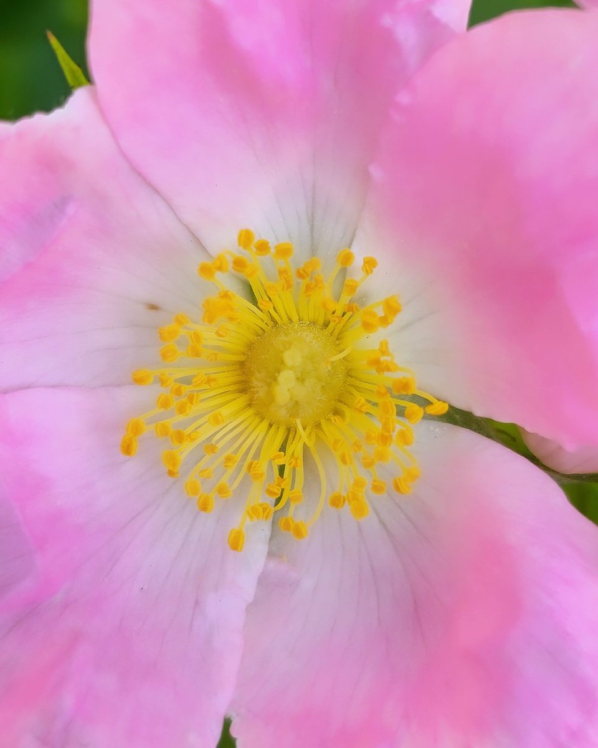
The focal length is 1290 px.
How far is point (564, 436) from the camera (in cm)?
7.4
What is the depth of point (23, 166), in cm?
7.7
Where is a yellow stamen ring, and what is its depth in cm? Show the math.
Pixel: (281, 390)
Edges: (179, 314), (410, 491)
Apparent span = sqrt((410 - 179)^2 + (491 - 314)^2) = 291 px
Actual span ≈ 1.9 cm
Depth = focal length * actual span / apparent span = 1290 * 1.9 / 291 = 8.4 cm
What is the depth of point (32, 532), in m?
0.080
